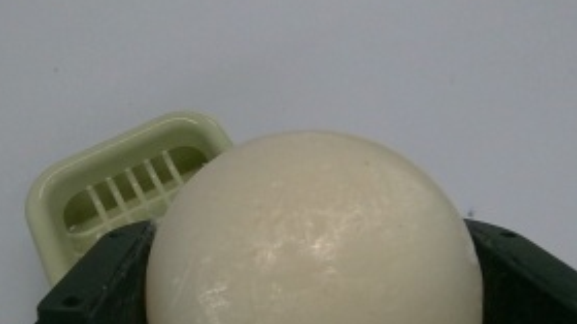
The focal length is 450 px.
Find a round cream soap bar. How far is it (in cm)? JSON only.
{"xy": [314, 289], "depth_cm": 7.2}
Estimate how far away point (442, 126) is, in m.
0.223
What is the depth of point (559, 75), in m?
0.238
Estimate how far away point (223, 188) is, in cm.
8.2
